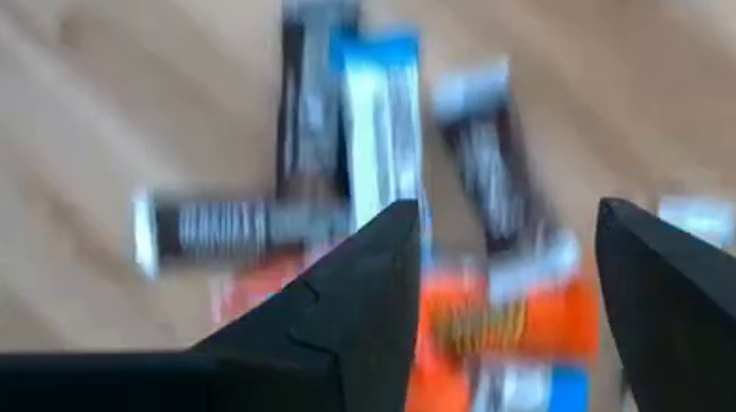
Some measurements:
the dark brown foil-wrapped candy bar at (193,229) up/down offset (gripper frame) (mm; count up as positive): -65
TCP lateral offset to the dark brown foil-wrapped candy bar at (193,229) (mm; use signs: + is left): 112
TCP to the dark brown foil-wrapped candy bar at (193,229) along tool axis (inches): 4.2
